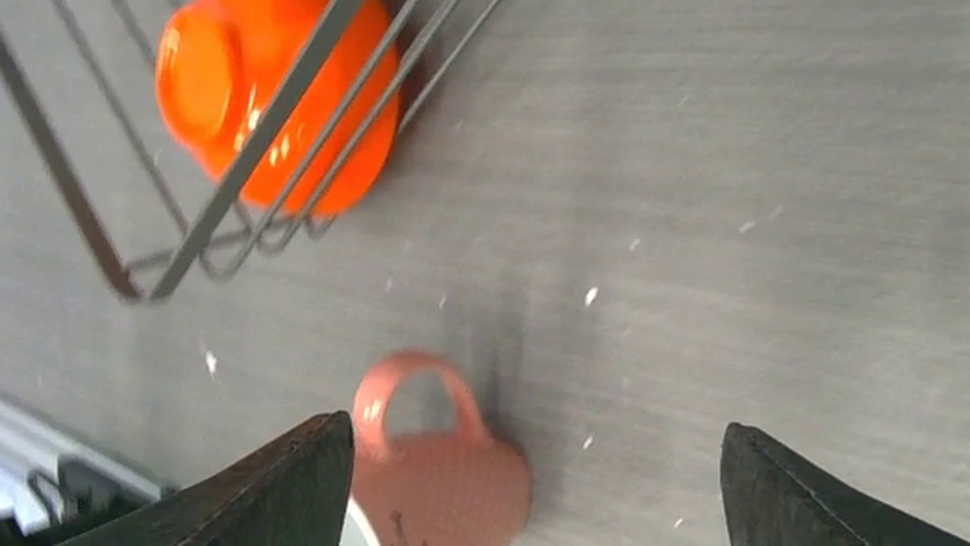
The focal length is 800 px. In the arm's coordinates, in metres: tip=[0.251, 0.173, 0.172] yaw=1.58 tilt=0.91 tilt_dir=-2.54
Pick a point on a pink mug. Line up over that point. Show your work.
Pink mug: at (448, 496)
Going straight down, the gripper lands at: (806, 335)
Gap right in the image ≈ -0.114 m
Gap up in the image ≈ -0.066 m
Image right, in the arm's axes = (cos(yaw), sin(yaw)) = (cos(1.58), sin(1.58)) = (-0.009, 1.000)
Image up, in the arm's axes = (-sin(yaw), cos(yaw)) = (-1.000, -0.009)
Move = gap right · image right + gap up · image up = -0.114 · (-0.009, 1.000) + (-0.066) · (-1.000, -0.009) = (0.067, -0.113) m
Target = tip + move = (0.251, 0.173) + (0.067, -0.113) = (0.318, 0.060) m
Length of the move = √(0.067² + (-0.113)²) = 0.131 m
Lined up already (within 0.02 m)? 0.131 ≥ 0.02, so no
